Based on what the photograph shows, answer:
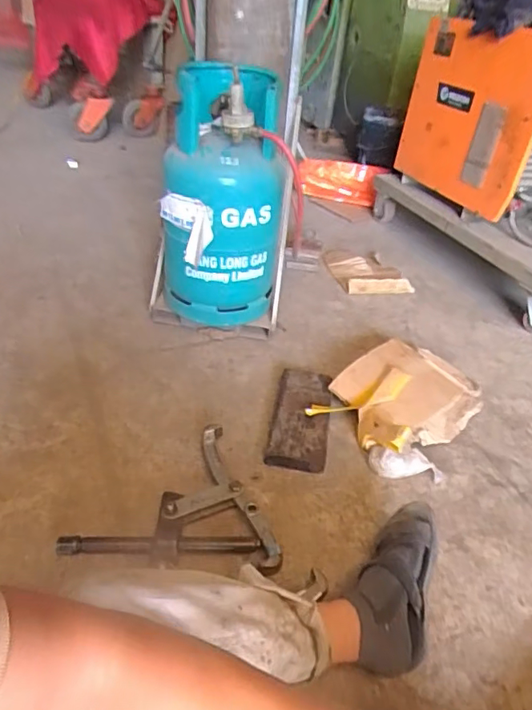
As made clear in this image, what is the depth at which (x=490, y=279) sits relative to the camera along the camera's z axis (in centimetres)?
178.8

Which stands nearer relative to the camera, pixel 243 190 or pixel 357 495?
pixel 357 495

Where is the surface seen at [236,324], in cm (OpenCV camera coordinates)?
(-7.9, -8.1, 138.3)

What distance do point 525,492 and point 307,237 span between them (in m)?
1.09

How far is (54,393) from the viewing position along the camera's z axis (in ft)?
3.78

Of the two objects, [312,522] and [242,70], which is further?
[242,70]

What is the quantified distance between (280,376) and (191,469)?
13.82 inches

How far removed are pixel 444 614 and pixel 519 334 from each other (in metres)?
1.02

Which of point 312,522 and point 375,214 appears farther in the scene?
point 375,214

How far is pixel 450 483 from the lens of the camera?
104.5cm

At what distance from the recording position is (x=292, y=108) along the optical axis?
1.53 meters

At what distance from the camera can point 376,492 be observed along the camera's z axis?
3.314ft

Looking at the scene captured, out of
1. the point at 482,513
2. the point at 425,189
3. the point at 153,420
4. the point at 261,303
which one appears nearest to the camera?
the point at 482,513

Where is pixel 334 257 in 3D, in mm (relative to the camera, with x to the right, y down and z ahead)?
(250, -355, 1869)

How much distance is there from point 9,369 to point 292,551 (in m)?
0.77

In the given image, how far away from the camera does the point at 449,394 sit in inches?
48.83

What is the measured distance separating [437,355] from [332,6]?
0.92 meters

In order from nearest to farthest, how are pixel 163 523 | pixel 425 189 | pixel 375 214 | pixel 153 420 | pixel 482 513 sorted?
pixel 163 523, pixel 482 513, pixel 153 420, pixel 425 189, pixel 375 214

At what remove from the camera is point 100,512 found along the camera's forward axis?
0.92 metres

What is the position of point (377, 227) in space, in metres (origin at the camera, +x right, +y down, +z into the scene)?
(0.472, -0.537, 2.168)

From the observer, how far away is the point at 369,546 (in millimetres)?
910

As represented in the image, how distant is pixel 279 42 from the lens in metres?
1.24

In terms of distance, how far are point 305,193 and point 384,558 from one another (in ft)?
6.60
